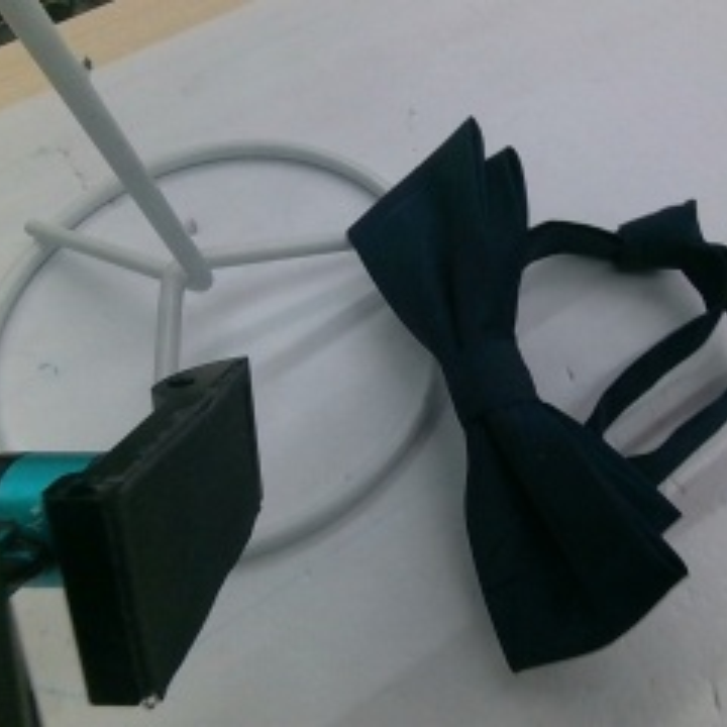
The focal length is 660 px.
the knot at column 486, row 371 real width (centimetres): 1.9
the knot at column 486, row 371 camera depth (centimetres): 14.8
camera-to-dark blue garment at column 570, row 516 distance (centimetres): 12.8
